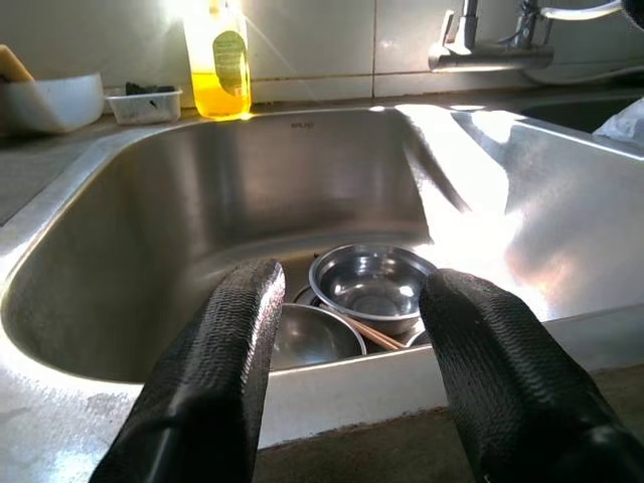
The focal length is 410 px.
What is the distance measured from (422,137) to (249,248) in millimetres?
277

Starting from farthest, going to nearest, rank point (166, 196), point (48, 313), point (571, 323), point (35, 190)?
1. point (166, 196)
2. point (35, 190)
3. point (48, 313)
4. point (571, 323)

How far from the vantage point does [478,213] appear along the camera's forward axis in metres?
0.53

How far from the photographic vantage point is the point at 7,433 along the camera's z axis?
0.11 metres

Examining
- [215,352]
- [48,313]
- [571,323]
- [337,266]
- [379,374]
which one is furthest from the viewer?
[337,266]

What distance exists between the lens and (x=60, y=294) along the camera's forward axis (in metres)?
0.23

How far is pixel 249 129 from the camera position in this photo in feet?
1.72

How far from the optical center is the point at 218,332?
66 mm

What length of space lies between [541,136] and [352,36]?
0.29 m

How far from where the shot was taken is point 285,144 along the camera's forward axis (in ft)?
1.79

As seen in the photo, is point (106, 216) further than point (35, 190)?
Yes

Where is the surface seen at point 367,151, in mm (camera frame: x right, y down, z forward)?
(56, -122, 574)

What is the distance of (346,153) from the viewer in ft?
1.87

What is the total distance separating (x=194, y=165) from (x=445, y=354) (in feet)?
1.50

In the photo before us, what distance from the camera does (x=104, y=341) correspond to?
0.884 feet

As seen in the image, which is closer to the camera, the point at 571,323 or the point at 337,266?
the point at 571,323

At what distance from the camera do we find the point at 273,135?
1.763ft

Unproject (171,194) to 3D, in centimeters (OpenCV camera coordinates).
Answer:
(-17.6, -4.9, 45.8)

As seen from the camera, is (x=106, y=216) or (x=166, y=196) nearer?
(x=106, y=216)

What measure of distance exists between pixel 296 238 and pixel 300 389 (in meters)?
0.46

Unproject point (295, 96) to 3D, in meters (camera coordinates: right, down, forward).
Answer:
(-0.047, -0.204, 0.588)
